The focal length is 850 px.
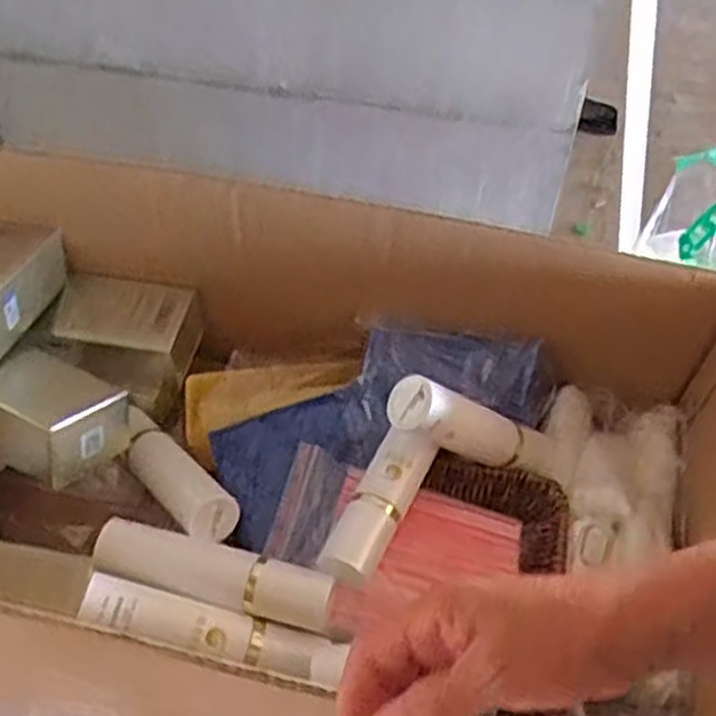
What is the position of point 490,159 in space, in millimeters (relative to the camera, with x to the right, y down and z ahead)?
(130, -194, 836)

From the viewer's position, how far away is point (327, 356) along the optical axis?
777 mm

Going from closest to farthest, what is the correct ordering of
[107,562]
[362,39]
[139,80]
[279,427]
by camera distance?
1. [107,562]
2. [279,427]
3. [362,39]
4. [139,80]

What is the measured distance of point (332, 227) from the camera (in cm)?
68.3

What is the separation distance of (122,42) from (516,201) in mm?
414

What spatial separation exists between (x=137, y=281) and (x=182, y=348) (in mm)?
72

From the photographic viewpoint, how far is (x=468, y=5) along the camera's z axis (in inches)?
27.41

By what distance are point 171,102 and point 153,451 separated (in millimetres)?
373

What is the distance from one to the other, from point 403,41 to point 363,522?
42.0 centimetres

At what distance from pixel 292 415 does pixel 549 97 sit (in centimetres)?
37.0

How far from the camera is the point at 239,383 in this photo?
736 millimetres

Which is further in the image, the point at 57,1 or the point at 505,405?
the point at 57,1

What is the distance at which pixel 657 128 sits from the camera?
2205mm

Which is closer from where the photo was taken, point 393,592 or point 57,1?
point 393,592

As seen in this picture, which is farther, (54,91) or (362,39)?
(54,91)

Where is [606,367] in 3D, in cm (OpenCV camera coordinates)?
(21.1, 0.8, 71.7)

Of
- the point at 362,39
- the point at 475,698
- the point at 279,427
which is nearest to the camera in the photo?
the point at 475,698

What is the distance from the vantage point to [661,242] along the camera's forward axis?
5.070 ft

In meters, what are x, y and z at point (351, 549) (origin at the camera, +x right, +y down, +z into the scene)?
(-0.005, 0.132, 0.581)

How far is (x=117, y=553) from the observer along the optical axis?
0.60 meters

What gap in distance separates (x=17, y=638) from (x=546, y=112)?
0.61 meters

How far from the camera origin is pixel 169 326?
0.73m

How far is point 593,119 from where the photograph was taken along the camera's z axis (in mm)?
1868
